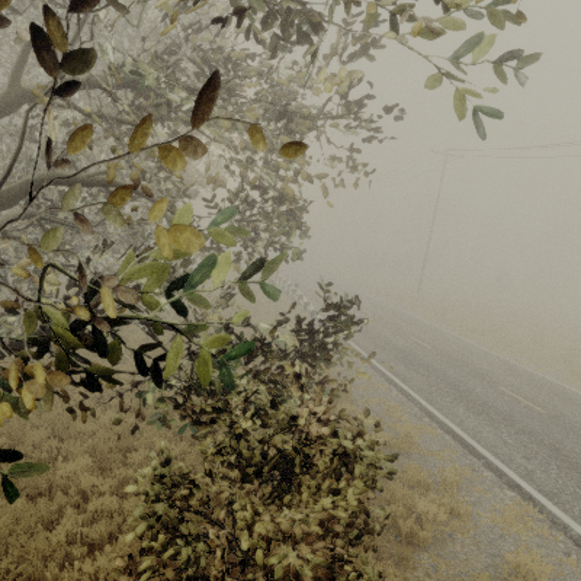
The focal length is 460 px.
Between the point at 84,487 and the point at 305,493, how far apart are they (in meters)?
5.14

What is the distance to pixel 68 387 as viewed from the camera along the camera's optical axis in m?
11.5

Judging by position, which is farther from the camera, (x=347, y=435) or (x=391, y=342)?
(x=391, y=342)

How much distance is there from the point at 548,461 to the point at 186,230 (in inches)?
458

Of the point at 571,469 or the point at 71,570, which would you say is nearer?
the point at 71,570

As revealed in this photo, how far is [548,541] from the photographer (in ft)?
24.5

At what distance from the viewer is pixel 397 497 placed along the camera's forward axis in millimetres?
7878

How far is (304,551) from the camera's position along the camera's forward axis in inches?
150

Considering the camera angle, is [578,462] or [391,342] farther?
[391,342]

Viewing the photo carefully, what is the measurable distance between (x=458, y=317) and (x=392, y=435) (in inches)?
833

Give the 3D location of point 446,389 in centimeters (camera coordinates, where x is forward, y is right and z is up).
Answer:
(1502, 519, -337)

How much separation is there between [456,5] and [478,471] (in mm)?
9624

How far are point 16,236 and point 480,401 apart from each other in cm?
1291

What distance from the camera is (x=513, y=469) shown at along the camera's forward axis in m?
9.86

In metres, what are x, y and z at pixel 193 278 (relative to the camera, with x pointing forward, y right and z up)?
(1.86, -0.38, 0.03)

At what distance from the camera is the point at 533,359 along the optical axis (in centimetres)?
2211

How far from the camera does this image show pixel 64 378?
1852 millimetres

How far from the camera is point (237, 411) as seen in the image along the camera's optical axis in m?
4.89

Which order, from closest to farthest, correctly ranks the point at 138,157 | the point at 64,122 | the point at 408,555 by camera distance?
1. the point at 408,555
2. the point at 64,122
3. the point at 138,157

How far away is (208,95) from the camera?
158cm

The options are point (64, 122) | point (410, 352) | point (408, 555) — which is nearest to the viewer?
point (408, 555)

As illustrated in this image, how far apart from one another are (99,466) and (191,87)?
6.69 metres
